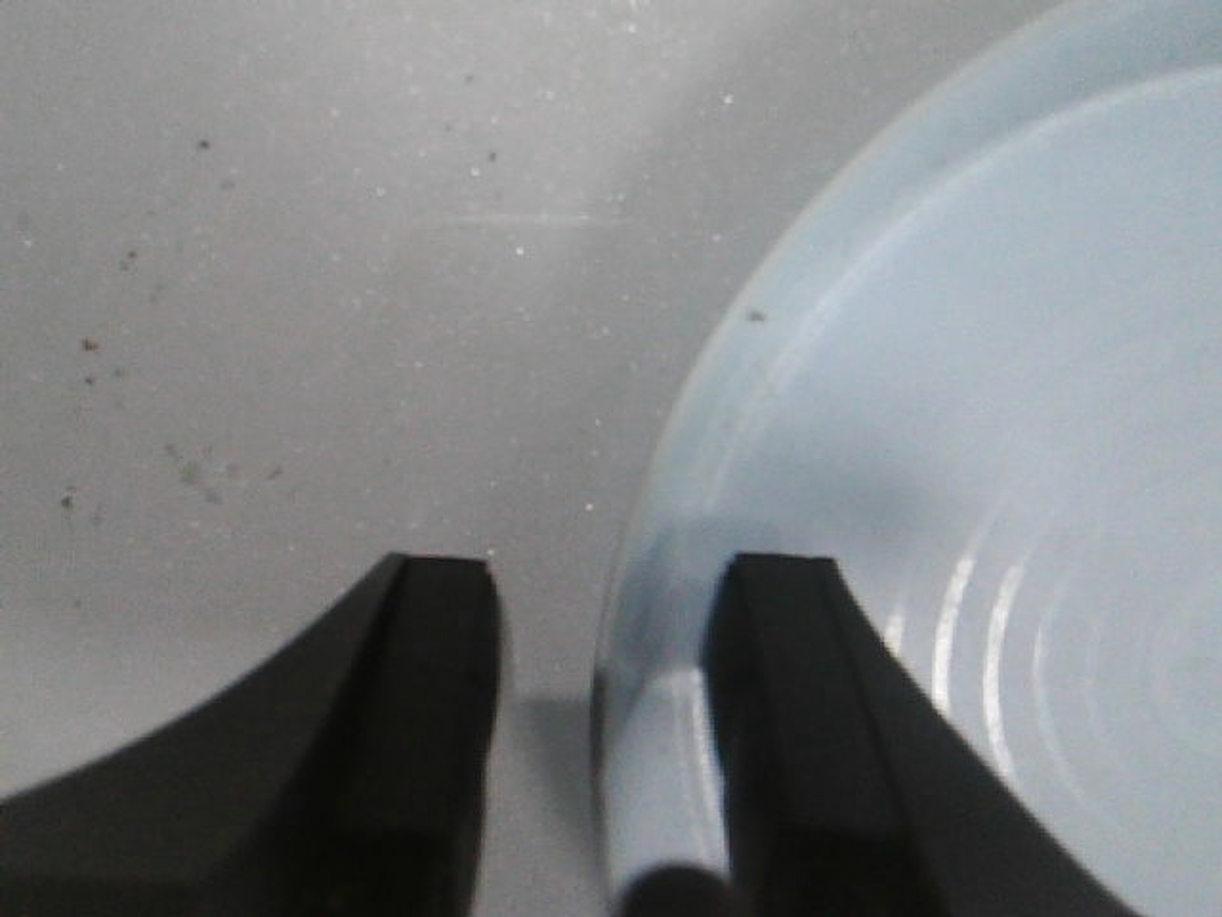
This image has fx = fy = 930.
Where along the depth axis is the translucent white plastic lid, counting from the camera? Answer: around 4.9 inches
